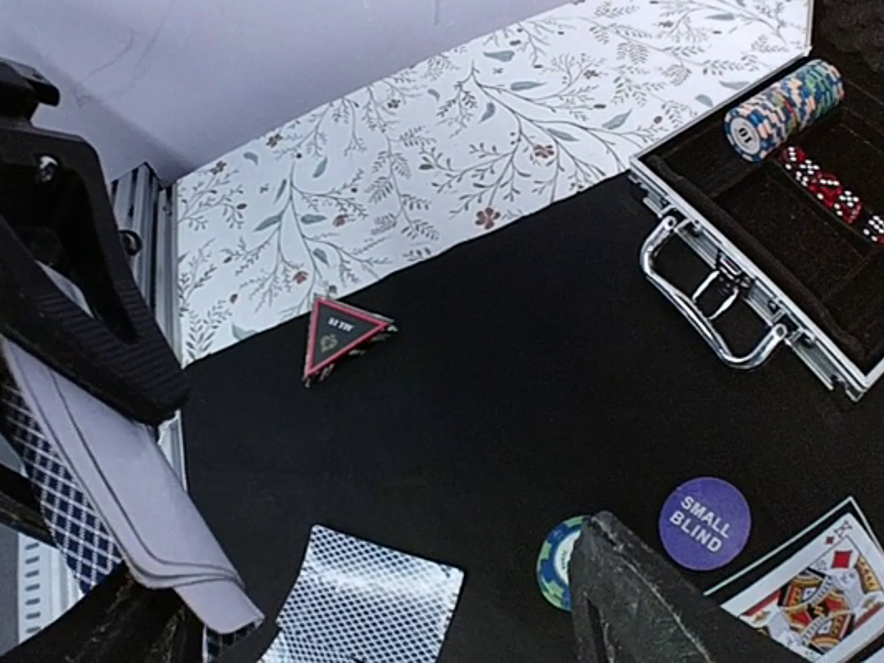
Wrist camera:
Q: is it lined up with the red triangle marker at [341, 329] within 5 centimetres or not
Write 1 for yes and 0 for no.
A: 0
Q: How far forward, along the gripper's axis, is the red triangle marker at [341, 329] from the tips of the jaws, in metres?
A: Something like 0.244 metres.
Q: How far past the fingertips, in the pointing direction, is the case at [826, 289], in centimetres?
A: About 15.7 centimetres along the axis.
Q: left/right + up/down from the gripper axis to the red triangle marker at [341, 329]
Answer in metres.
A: It's 0.025 metres left and 0.105 metres down.
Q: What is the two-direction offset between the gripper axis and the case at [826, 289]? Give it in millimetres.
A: You'd move 252 millimetres right and 35 millimetres down.
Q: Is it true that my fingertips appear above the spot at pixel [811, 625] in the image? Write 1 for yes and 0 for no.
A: 1.
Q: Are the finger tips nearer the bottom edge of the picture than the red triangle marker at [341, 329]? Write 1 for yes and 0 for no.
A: 1.
